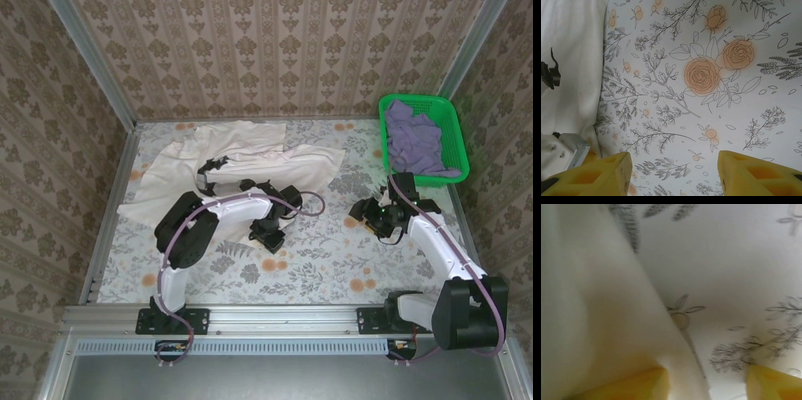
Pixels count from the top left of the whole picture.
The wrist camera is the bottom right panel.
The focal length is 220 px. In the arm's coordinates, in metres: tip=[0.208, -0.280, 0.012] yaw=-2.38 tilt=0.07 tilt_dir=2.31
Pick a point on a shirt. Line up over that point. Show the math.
Shirt: pixel (577, 301)
Spot straight below the gripper: (706, 375)
Error right in the image ≈ -0.039 m
Error up in the image ≈ 0.042 m
Image right, in the arm's axes = (cos(yaw), sin(yaw)) = (cos(-2.38), sin(-2.38)) = (-0.724, -0.690)
Image up, in the arm's axes = (-sin(yaw), cos(yaw)) = (0.690, -0.724)
Move = error right · image right + error up · image up = -0.039 · (-0.724, -0.690) + 0.042 · (0.690, -0.724) = (0.057, -0.003) m
New position = tip + move = (0.208, -0.280) + (0.057, -0.003) = (0.265, -0.283) m
Length of the move = √(0.057² + (-0.003)²) = 0.057 m
Lined up before moving (within 0.02 m)? 0.057 ≥ 0.02, so no
